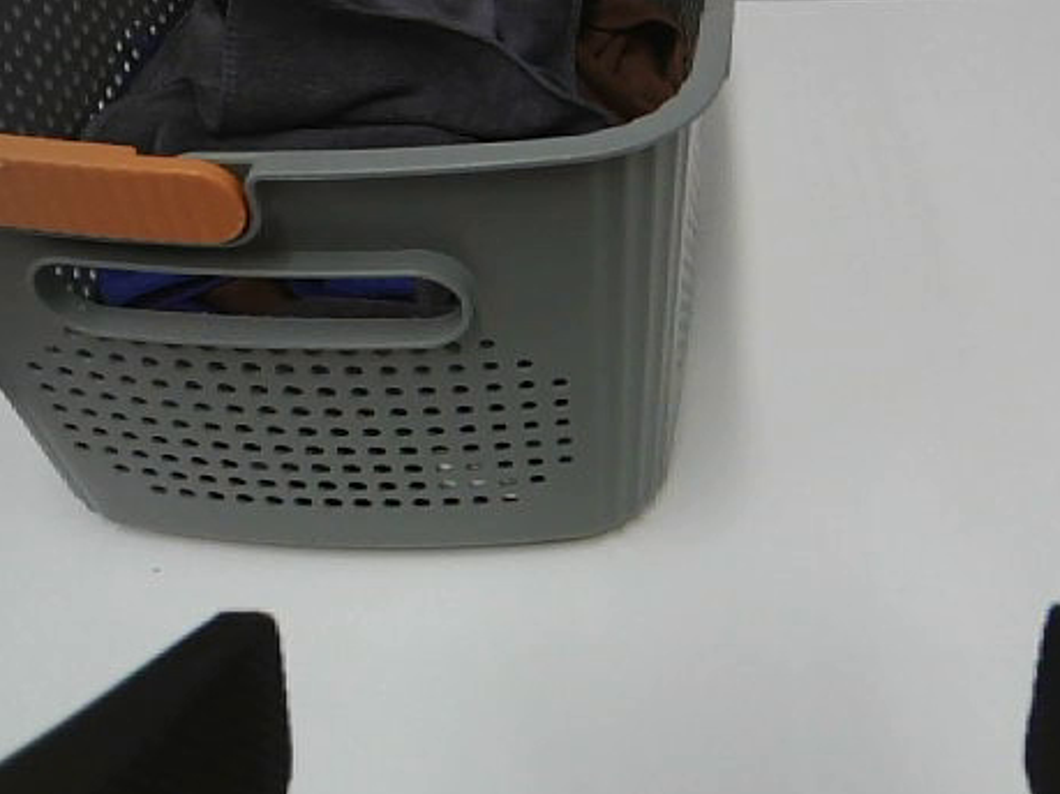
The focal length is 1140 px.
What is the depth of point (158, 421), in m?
0.374
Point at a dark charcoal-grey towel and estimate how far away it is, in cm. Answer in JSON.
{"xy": [366, 24], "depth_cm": 44.4}
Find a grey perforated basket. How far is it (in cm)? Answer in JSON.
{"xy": [386, 384], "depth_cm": 34.9}
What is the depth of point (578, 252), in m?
0.313
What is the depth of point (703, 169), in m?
0.595
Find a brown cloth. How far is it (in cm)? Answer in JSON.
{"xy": [629, 51], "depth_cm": 57.3}
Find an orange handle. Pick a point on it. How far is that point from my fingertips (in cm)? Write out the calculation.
Where the fingertips would meet: at (657, 690), depth ≈ 12.1 cm
Orange handle: at (75, 188), depth ≈ 28.1 cm
Ahead = object depth - fingertip depth = 28.1 - 12.1 = 16.0 cm
Right of the fingertips ≈ -14.3 cm
Down from the fingertips ≈ -8.1 cm
Distance = √(ahead² + right² + down²) = √(16.0² + (-14.3)² + (-8.1)²) = 22.9 cm
